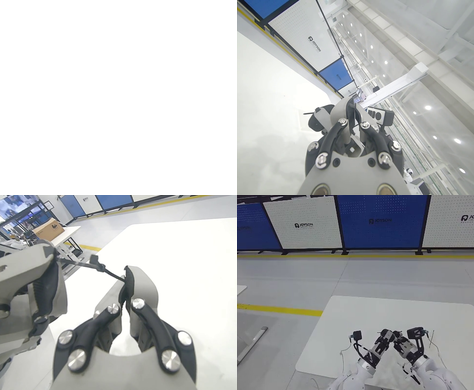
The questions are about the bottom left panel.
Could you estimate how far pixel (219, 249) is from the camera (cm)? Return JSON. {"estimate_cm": 25.2}
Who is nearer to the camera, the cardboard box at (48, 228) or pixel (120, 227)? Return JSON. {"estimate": "cardboard box at (48, 228)"}
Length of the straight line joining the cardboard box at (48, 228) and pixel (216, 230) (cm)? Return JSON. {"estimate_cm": 196.8}
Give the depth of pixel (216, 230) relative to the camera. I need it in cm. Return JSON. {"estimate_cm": 28.4}
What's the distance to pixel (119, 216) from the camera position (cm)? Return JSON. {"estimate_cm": 264.3}
